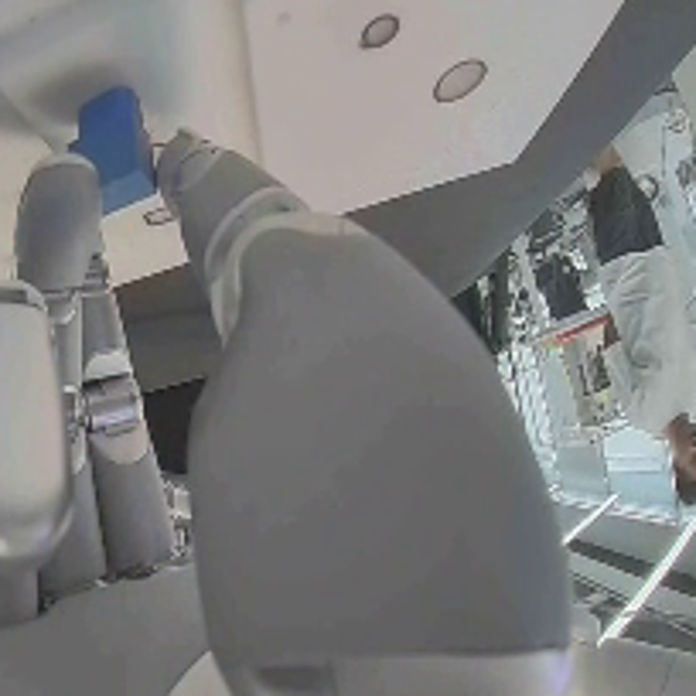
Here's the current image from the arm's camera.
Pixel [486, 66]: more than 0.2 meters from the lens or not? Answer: nope
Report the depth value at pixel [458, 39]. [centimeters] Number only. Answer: 14.0
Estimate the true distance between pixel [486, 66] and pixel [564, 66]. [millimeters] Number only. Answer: 54
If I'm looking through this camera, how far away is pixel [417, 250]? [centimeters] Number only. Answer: 38.1
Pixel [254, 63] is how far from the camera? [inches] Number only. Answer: 4.7
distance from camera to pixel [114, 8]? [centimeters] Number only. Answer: 8.5
